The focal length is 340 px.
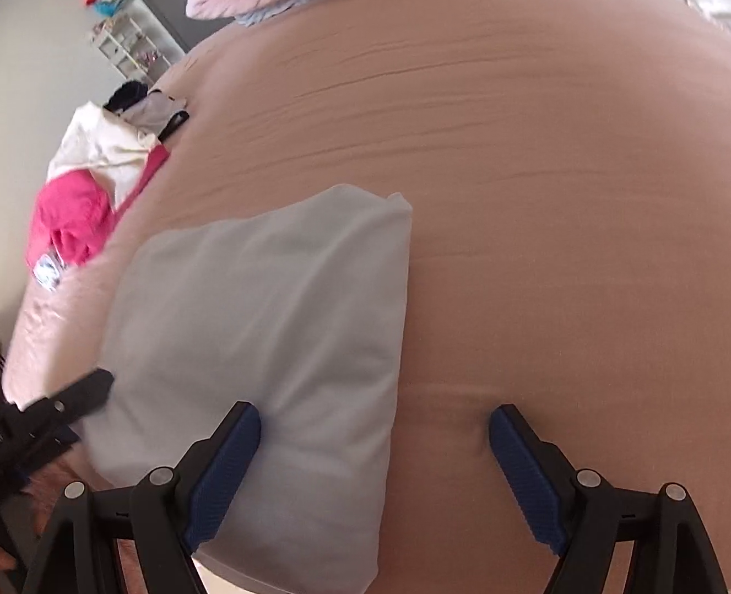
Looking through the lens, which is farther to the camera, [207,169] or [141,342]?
[207,169]

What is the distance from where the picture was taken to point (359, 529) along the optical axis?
8.8cm

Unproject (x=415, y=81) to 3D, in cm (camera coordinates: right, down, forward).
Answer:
(3.7, -17.1, 22.8)

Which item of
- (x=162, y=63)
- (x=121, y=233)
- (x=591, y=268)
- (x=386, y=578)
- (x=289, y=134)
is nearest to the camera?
(x=386, y=578)

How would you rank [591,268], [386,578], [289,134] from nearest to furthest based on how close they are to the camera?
[386,578], [591,268], [289,134]

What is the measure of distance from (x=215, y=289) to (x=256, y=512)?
0.299ft

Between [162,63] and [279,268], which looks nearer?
[279,268]

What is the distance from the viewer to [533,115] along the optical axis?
6.64 inches

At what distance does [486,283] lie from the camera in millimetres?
134

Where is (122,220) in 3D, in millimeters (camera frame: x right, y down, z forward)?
(-302, -99, 338)

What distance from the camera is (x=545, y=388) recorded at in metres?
0.107

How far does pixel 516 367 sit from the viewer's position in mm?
114

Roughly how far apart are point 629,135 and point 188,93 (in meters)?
0.716

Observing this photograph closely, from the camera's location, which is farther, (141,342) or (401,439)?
(141,342)

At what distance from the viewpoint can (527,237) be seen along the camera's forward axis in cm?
13.6

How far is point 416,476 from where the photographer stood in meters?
0.110

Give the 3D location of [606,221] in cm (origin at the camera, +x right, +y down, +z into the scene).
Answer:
(10.9, -3.6, 12.4)

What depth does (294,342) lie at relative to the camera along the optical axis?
11.3 cm

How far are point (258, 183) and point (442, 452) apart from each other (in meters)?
0.214

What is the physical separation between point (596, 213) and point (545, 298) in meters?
0.053

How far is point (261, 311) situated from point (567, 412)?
11.8 centimetres

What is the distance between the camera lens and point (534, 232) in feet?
0.444

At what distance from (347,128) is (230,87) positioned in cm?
32.7
